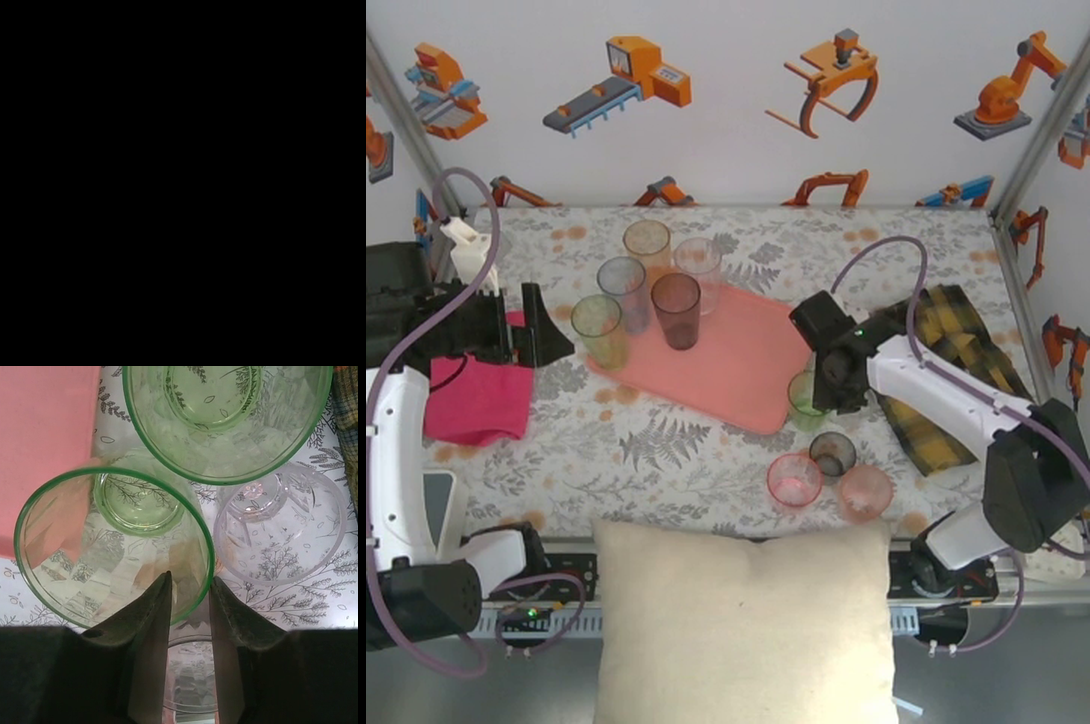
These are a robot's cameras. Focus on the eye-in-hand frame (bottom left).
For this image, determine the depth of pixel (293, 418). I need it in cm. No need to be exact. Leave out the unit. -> 12
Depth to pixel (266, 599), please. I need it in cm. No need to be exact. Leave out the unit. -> 25
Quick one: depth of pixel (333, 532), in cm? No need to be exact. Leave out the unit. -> 22
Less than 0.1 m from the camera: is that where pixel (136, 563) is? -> no
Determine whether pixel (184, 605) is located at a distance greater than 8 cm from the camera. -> yes
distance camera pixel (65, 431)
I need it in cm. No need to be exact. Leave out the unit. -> 18
